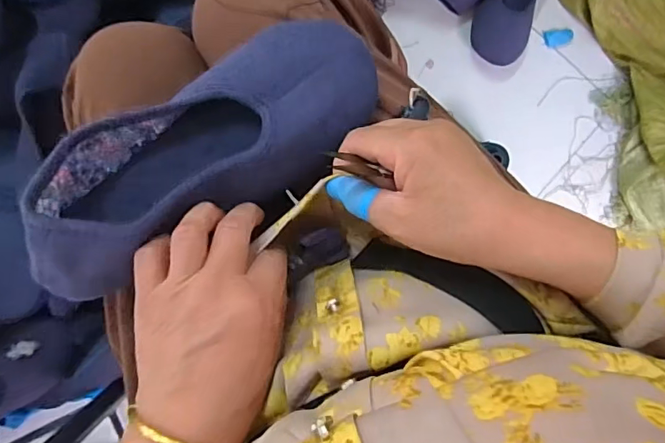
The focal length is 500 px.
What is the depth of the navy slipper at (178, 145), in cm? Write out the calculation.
Edge pixels: (27, 251), (373, 63)
Physical span parallel to the image plane ≈ 25.9 cm
Span in pixels = √((373 − 27)² + (251 − 63)²) = 394 px
Distance from the camera = focal length × physical span / span in pixels = 500 × 25.9 / 394 = 32.9 cm
